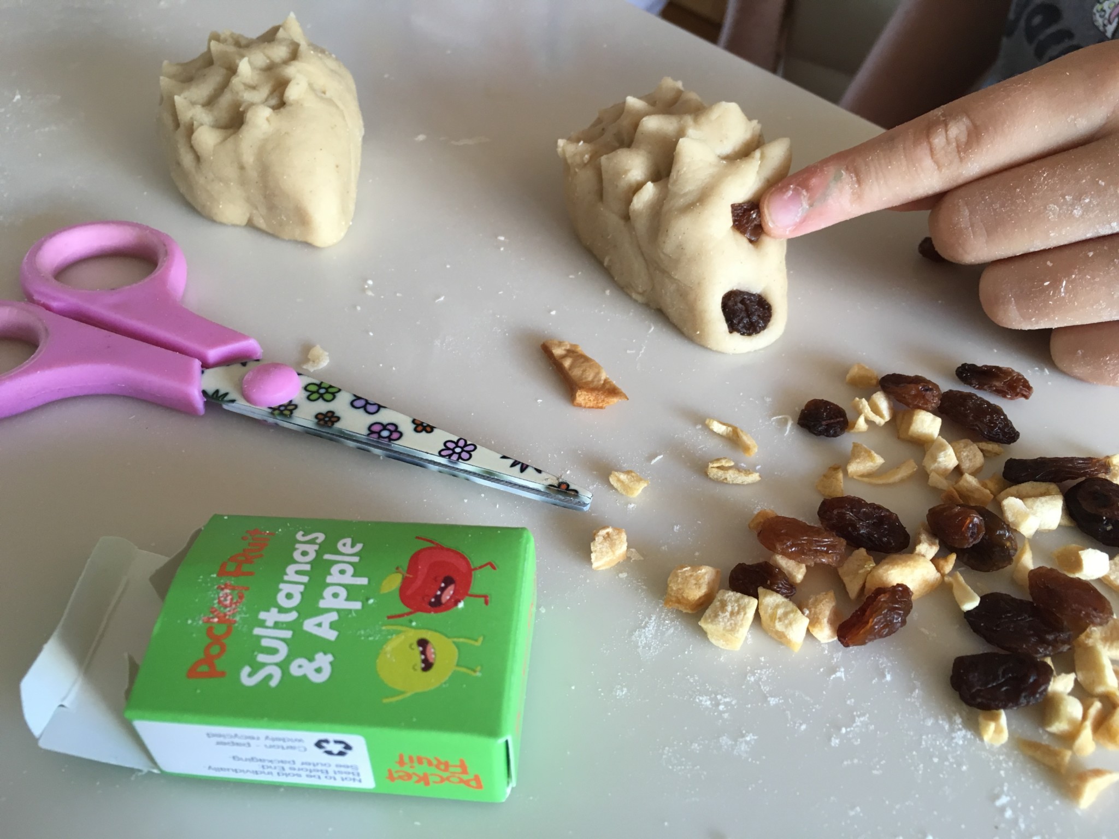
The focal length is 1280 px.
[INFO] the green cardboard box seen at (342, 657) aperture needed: 4.0 cm
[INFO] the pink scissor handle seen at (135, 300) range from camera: 25.5 cm
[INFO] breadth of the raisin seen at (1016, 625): 1.0 cm
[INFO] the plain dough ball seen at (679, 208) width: 4.5 cm
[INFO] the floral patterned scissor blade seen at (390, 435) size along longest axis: 7.6 cm
